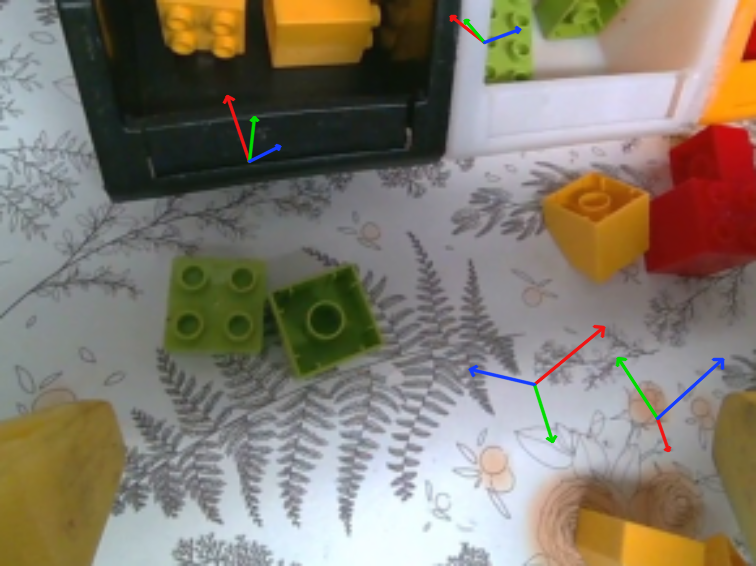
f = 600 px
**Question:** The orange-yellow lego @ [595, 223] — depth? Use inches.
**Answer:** Close to 9.3 inches.

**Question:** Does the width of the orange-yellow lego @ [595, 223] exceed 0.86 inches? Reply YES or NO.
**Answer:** YES

